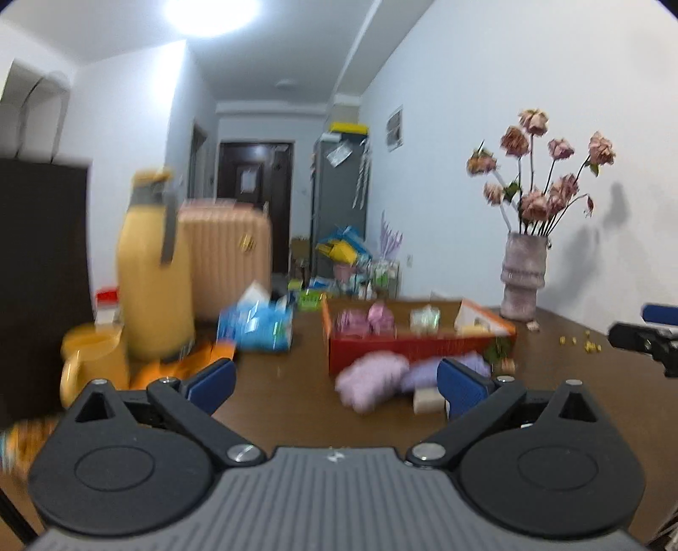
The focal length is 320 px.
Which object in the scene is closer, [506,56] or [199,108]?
[506,56]

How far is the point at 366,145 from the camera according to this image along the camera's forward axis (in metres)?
3.19

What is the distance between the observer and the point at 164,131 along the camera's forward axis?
2342 mm

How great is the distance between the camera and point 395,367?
1.362 ft

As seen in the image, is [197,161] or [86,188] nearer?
[86,188]

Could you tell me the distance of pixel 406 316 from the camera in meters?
0.70

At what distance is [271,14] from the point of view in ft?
6.31

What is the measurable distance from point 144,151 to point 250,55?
1.55 meters

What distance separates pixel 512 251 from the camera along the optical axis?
0.78m

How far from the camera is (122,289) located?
44.8cm

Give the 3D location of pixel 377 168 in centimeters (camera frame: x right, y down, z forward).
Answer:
(38.2, -112.1, 294.4)

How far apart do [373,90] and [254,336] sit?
3380 mm

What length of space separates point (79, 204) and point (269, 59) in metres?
3.42

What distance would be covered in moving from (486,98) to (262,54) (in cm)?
266.0

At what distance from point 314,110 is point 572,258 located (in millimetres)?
4541

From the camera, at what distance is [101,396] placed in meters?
0.07

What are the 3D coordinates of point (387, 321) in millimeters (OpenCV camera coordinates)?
(99, 78, 632)

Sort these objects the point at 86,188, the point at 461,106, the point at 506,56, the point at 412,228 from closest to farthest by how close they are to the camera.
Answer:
the point at 86,188
the point at 506,56
the point at 461,106
the point at 412,228

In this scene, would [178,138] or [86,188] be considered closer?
[86,188]

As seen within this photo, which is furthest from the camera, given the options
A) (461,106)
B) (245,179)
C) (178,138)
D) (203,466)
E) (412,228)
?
(245,179)

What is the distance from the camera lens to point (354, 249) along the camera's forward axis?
9.608 feet

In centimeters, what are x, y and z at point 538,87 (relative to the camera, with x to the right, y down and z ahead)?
(74.9, -73.2, 83.7)

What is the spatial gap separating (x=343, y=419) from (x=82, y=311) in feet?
1.41
